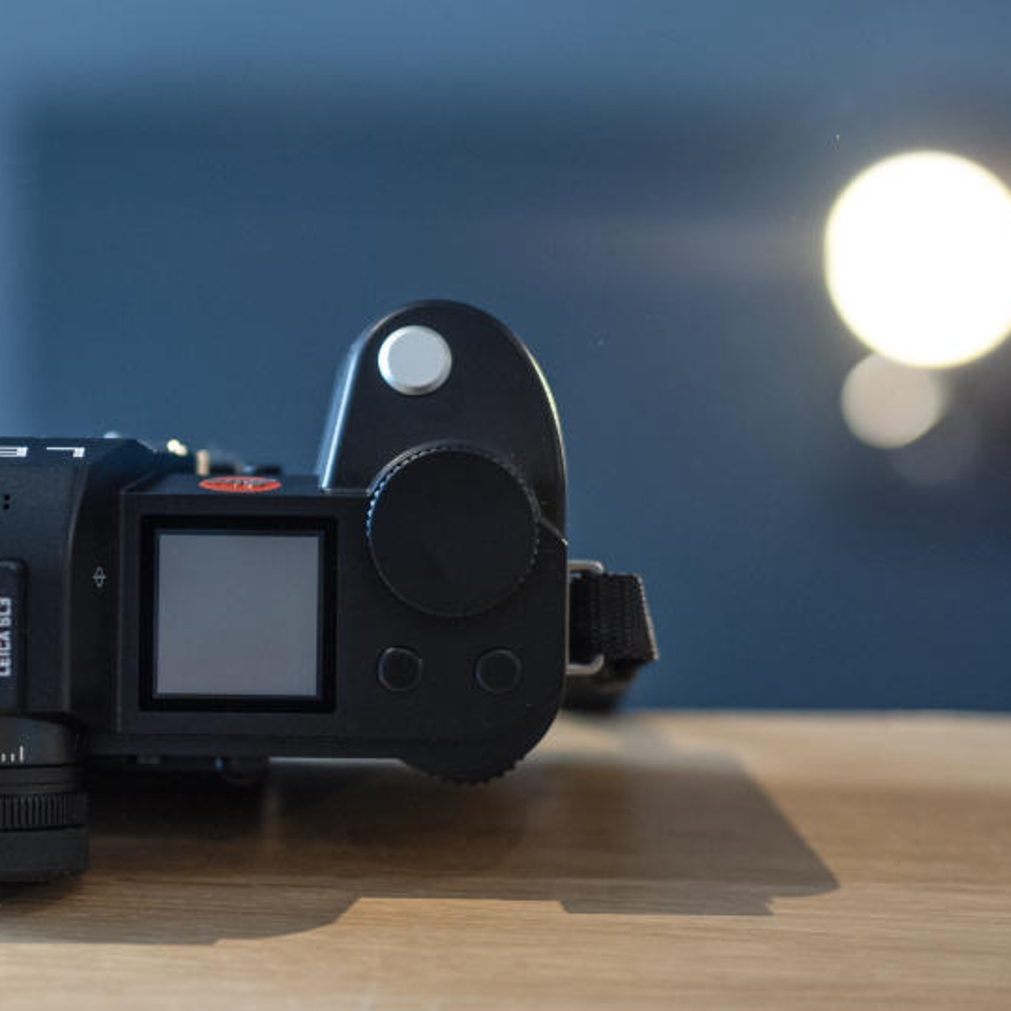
Does the front control dial seen at [452, 530] measure wider than 1.4 cm across? yep
Teleop here, how wide is the strap loop seen at [605, 635] so I can set the jaws (cm)? 1.3
The strap loop seen at [605, 635] — real length (cm)? 2.2
Depth of the camera seen at [107, 611] from the viewer (cm)? 29.7
